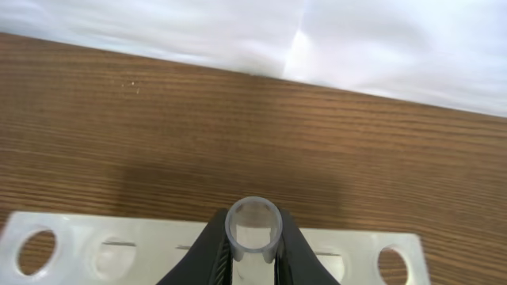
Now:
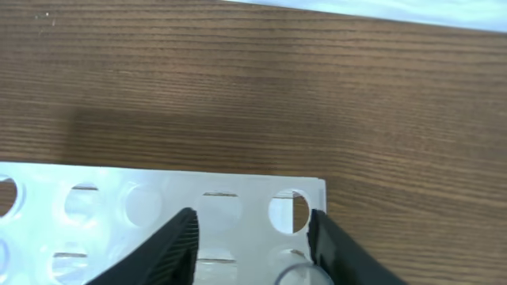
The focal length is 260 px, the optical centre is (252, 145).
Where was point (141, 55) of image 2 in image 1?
[216, 125]
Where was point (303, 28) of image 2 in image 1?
[360, 108]
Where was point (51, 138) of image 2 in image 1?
[127, 199]
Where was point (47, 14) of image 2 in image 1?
[132, 83]
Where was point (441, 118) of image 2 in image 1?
[499, 199]
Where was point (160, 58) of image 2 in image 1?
[234, 128]
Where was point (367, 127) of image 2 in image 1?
[431, 204]
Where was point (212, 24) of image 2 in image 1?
[280, 101]
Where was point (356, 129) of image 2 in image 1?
[421, 206]
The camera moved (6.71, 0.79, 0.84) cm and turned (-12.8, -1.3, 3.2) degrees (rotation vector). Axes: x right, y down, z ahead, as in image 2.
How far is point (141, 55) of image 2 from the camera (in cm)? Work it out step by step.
Match in image 1: (216, 125)
Lens distortion: small
Without the rotation = (216, 125) rotated by (12.8, 1.3, -3.2) degrees = (218, 67)
Parallax in x = 218 − 141 = 77 px
Pixels from centre = 218 − 252 = -34 px
Depth = (focal length × move right − pixels from centre × move ahead) / parallax = (260 × 6.71 − (-34) × 0.84) / 77 = (1744.6 − (-28.56)) / 77 = 1773.16 / 77 = 23.0 cm
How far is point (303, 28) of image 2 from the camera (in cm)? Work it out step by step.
Match in image 1: (360, 108)
Lens distortion: small
Without the rotation = (360, 108) rotated by (12.8, 1.3, -3.2) degrees = (370, 38)
Parallax in x = 370 − 303 = 67 px
Pixels from centre = 370 − 252 = 118 px
Depth = (focal length × move right − pixels from centre × move ahead) / parallax = (260 × 6.71 − 118 × 0.84) / 67 = (1744.6 − 99.12) / 67 = 1645.48 / 67 = 24.6 cm
